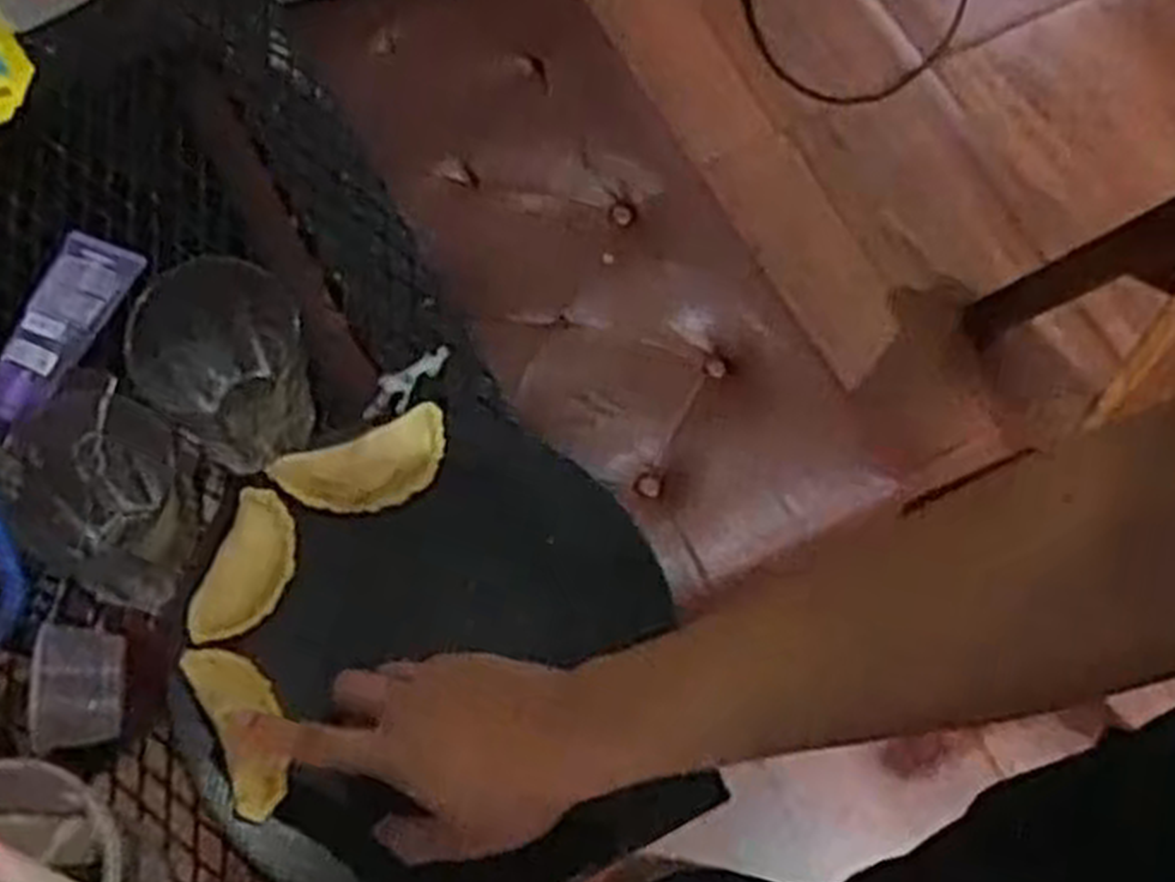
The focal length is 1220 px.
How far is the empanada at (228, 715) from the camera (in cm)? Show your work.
Edges: (199, 648), (266, 820)
Actual span ~ 9.5 cm
Span in pixels = sqrt((266 - 199)**2 + (820 - 648)**2) = 185 px
Distance from the camera = focal length * actual span / span in pixels = 1220 * 9.5 / 185 = 62.6 cm
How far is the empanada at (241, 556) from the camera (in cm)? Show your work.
Edges: (271, 488), (196, 646)
Actual span ~ 9.5 cm
Span in pixels = sqrt((271 - 196)**2 + (646 - 488)**2) = 175 px
Distance from the camera = focal length * actual span / span in pixels = 1220 * 9.5 / 175 = 66.2 cm
